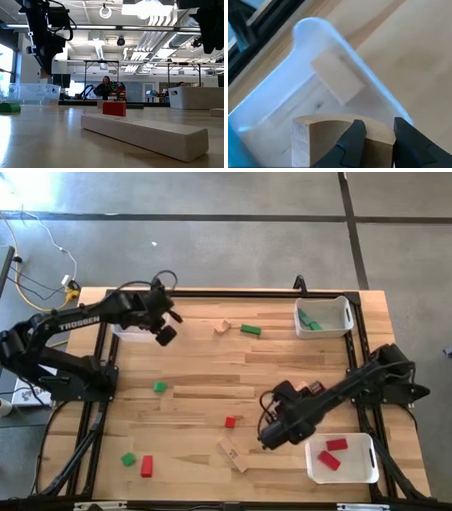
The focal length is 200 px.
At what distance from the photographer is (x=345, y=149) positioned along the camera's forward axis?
70 millimetres

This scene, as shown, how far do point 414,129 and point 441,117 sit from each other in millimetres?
141

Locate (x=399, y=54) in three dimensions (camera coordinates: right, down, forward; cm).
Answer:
(6.8, -3.4, 22.4)

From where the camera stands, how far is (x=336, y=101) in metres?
0.244

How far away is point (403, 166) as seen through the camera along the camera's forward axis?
71 mm

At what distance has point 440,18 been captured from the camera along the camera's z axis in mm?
213

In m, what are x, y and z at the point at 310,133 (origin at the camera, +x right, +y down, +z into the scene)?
(-0.015, 0.026, 0.103)

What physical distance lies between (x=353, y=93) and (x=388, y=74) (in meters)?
0.052

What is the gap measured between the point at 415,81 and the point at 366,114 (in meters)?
0.068

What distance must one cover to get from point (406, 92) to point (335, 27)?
11.8cm

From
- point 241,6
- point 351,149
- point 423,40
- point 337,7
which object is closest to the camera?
point 351,149

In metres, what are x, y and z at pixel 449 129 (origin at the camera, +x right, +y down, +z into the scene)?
(0.118, 0.049, 0.201)

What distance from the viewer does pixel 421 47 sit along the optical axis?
0.217 meters

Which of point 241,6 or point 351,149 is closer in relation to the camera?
point 351,149

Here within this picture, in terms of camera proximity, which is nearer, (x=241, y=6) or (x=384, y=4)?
(x=384, y=4)

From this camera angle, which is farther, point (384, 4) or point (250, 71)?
point (250, 71)

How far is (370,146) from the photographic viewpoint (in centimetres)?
8.3

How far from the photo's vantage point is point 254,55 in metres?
0.285

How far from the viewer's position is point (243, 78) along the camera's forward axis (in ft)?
0.952

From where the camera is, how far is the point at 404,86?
0.721 ft

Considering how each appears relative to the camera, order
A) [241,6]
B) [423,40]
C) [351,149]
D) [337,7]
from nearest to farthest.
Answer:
[351,149] → [423,40] → [337,7] → [241,6]

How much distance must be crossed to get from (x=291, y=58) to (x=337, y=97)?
3.75 inches

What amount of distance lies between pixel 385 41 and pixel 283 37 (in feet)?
0.438
